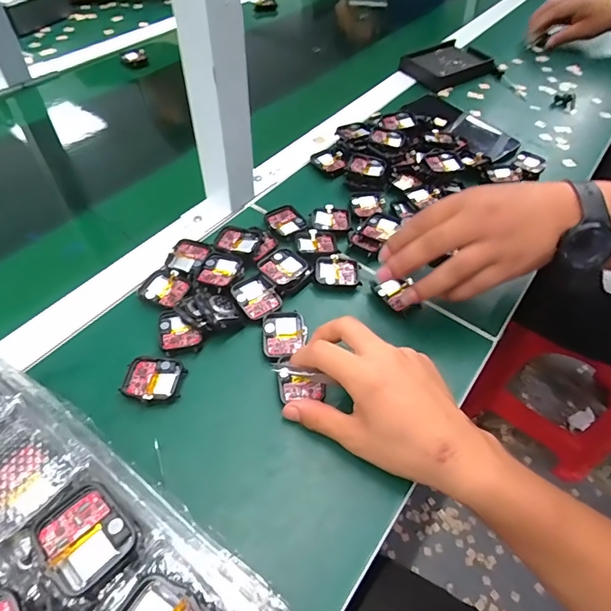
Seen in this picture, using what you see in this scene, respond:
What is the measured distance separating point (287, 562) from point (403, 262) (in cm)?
23.7

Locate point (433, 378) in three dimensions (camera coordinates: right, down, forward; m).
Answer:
(0.094, 0.054, 0.315)

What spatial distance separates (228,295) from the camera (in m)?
0.388

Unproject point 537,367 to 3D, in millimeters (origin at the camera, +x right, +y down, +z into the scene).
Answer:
(680, 182, 1261)

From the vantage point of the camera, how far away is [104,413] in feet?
1.065

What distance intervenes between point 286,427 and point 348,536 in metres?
0.087

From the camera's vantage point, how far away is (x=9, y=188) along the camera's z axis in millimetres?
621

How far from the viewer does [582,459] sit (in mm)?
1015

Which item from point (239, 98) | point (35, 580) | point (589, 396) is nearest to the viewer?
point (35, 580)

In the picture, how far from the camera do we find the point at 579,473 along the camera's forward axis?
106.8 cm

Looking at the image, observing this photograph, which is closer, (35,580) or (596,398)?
(35,580)

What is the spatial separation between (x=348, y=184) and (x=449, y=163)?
118 mm

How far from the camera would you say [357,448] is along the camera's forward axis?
30.4 cm

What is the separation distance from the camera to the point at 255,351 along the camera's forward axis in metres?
0.370

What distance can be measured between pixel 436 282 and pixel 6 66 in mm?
679

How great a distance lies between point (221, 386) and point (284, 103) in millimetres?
602

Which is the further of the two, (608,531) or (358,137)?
(358,137)

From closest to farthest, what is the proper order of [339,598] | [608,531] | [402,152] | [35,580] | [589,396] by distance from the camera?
[35,580] → [339,598] → [608,531] → [402,152] → [589,396]

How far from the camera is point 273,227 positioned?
453mm

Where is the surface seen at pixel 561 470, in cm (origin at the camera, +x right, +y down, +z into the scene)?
(63.8, 41.2, 107.2)

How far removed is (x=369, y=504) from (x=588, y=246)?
0.871 ft

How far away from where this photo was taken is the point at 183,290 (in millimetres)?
402

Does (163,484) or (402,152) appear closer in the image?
(163,484)
